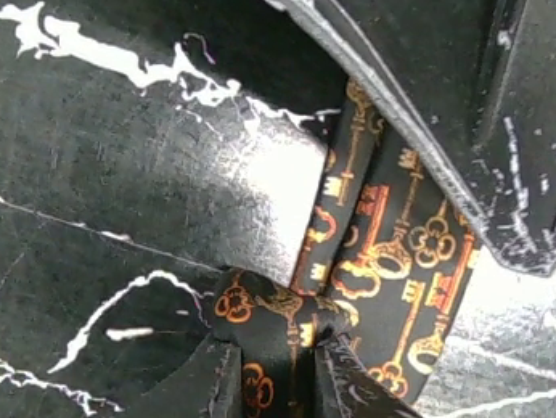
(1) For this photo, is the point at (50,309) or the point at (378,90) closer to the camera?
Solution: The point at (378,90) is closer to the camera.
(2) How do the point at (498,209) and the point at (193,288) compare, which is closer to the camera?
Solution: The point at (498,209) is closer.
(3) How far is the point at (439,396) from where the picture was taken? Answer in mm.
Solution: About 164 millimetres.
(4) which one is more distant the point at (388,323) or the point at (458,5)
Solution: It would be the point at (388,323).
